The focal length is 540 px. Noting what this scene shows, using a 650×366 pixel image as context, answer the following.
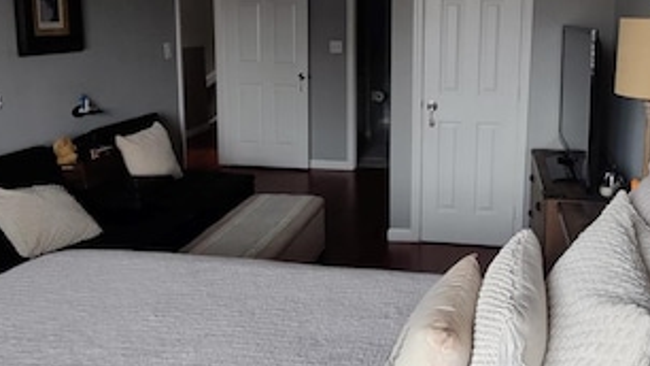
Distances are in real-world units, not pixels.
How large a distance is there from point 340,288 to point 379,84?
475 cm

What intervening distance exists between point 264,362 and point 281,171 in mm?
4135

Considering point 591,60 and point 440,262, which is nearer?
point 591,60

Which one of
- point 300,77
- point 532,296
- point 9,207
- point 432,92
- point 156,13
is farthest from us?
point 300,77

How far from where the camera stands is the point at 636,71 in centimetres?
159

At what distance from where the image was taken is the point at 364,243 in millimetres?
3767

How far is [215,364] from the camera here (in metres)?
1.41

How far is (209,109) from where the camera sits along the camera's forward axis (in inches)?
288

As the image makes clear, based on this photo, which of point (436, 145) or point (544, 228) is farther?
point (436, 145)

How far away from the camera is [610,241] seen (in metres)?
1.08

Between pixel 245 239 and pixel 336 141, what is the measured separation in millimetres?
2746

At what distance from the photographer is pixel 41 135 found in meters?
3.37

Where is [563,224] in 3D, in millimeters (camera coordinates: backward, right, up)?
(-2019, 941, -161)

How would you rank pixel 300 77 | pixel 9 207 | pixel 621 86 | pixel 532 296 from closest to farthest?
pixel 532 296 < pixel 621 86 < pixel 9 207 < pixel 300 77

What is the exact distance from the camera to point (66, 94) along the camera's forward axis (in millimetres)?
3515

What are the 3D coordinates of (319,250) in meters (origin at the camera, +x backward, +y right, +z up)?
(-3.37, 0.00, -0.38)

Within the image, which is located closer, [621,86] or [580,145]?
[621,86]

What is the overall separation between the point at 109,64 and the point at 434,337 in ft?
11.4

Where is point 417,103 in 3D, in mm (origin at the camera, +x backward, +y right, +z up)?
(-3440, 625, 527)

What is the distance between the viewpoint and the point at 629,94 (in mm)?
1629

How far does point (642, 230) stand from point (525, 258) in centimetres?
30

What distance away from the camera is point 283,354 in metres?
1.42

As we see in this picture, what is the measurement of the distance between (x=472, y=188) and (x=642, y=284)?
2.65 meters
